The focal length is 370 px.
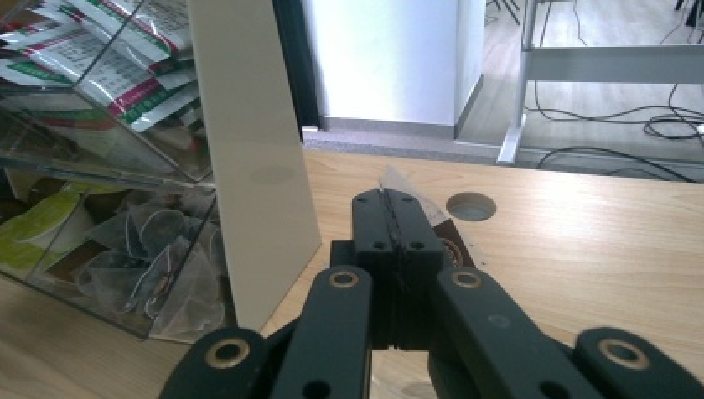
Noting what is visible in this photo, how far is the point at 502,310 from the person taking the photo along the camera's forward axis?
61 millimetres

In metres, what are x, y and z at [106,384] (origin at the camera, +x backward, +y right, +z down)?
(-0.262, -0.178, 0.134)

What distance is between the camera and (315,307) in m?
0.064

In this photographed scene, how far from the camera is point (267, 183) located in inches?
10.39

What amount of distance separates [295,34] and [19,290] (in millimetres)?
1654

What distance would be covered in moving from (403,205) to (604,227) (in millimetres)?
302

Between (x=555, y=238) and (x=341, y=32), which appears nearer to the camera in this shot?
(x=555, y=238)

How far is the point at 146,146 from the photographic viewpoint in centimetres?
19.2

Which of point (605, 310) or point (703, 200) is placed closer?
point (605, 310)

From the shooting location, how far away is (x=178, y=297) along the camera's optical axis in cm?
21.4

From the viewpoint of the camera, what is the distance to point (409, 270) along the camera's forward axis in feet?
0.262

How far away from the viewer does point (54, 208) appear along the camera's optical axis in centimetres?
28.7

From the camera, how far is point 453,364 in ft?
0.226

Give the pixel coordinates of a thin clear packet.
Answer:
(396,181)

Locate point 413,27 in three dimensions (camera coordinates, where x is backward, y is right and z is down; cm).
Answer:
(-159.6, 26.9, -75.6)

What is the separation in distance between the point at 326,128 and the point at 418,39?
68.6 cm

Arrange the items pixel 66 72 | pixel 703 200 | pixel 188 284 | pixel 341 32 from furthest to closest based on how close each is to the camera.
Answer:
pixel 341 32
pixel 703 200
pixel 188 284
pixel 66 72

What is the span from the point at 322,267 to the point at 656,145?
1.798 m
